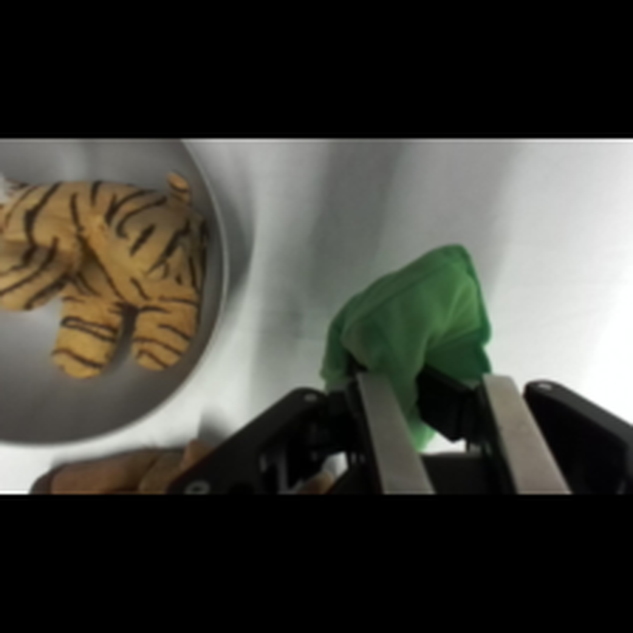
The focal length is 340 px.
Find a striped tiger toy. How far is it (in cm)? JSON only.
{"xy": [125, 261], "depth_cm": 12.2}
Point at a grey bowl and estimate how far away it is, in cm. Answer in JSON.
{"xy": [38, 402], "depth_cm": 17.2}
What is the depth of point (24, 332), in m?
0.188
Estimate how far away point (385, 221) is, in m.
0.200
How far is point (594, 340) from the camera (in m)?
0.224
